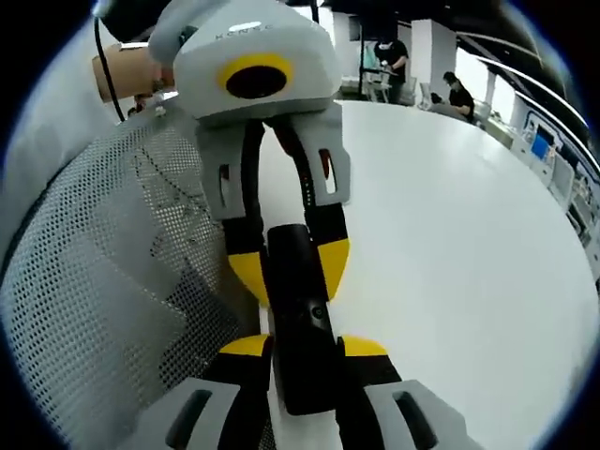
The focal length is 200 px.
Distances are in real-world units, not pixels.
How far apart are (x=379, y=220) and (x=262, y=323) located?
149 millimetres

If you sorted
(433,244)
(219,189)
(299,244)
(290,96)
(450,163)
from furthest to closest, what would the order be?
(450,163), (433,244), (299,244), (219,189), (290,96)

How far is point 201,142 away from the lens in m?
0.09

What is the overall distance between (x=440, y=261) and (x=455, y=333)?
72mm

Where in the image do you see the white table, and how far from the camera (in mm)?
[450, 244], 169 mm

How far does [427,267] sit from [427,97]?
10.745 feet

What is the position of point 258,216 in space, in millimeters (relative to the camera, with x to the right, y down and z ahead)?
(-26, -15, 118)

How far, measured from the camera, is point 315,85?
66 mm

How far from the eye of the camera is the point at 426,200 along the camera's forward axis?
21.4 centimetres

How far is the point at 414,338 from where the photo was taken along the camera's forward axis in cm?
11.7

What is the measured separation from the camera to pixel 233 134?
9.6cm

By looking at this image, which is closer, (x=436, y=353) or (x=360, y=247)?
(x=436, y=353)

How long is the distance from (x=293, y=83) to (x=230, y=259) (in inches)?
4.02

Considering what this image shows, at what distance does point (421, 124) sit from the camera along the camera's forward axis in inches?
17.65

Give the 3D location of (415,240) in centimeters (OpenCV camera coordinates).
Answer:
(11.4, 0.0, 17.5)

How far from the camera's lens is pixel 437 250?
0.17 metres

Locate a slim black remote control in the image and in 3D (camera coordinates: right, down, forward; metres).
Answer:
(305, 375), at (0.002, 0.072, 0.088)

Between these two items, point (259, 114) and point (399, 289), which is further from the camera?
point (399, 289)

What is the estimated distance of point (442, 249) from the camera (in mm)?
165

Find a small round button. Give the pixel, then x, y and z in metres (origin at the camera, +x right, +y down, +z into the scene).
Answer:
(317,311), at (0.010, 0.044, 0.117)
